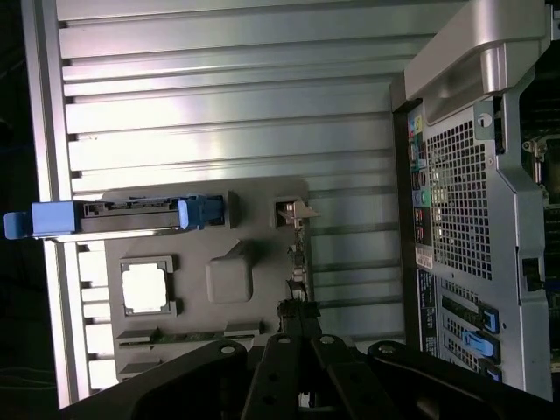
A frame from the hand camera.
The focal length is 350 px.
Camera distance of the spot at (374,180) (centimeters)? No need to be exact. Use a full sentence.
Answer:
The camera is separated from the spot at (374,180) by 36 cm.
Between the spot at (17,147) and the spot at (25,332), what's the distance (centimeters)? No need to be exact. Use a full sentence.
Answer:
A straight line from the spot at (17,147) to the spot at (25,332) would be 66 cm long.
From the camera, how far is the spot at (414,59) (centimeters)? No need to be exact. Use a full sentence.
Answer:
The spot at (414,59) appears at a camera distance of 29 cm.
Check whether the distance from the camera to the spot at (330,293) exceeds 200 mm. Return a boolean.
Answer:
True
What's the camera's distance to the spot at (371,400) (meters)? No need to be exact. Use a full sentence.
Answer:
Seen from the camera, the spot at (371,400) lies at a depth of 0.07 m.
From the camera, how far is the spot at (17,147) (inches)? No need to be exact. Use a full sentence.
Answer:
The distance between the lens and the spot at (17,147) is 47 in.
